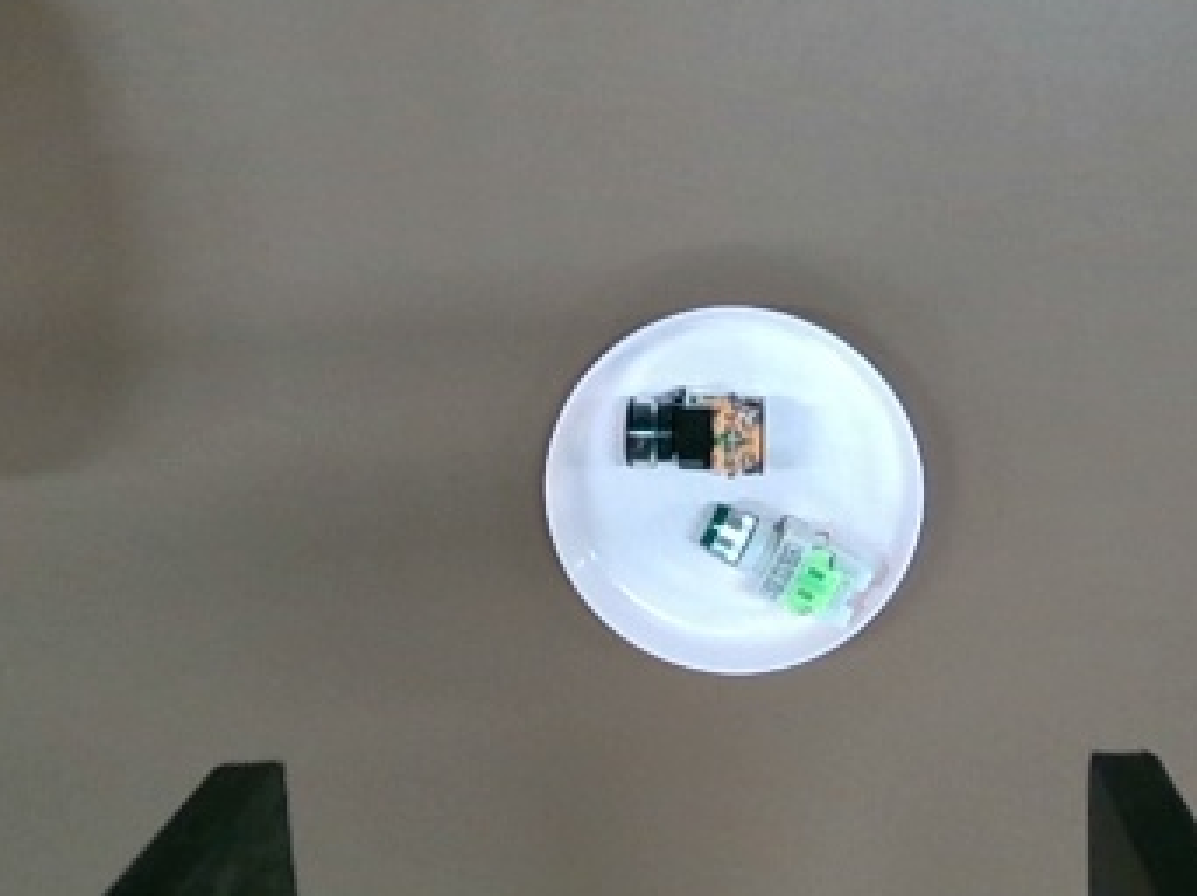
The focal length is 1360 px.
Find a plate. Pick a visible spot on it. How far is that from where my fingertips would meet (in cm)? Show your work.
Where the fingertips would meet: at (689, 782), depth ≈ 16.4 cm
Plate: at (845, 474), depth ≈ 66.3 cm
Ahead = object depth - fingertip depth = 66.3 - 16.4 = 49.9 cm
Right of the fingertips ≈ 4.3 cm
Down from the fingertips ≈ 3.1 cm
Total distance = √(ahead² + right² + down²) = √(49.9² + 4.3² + 3.1²) = 50.2 cm
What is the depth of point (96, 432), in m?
0.682
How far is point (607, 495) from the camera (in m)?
0.667
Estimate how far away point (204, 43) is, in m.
0.652
